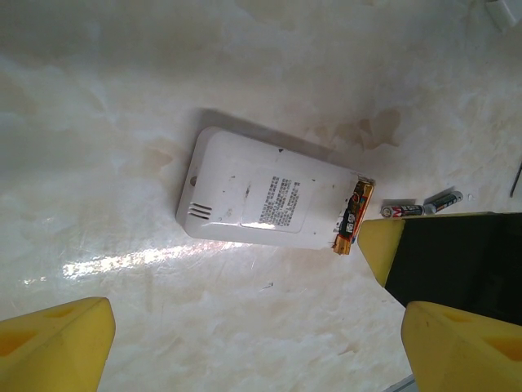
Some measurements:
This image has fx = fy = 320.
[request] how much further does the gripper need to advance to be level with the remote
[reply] 7.6 cm
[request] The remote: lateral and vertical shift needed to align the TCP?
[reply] Right: 0.2 cm / up: 0.2 cm
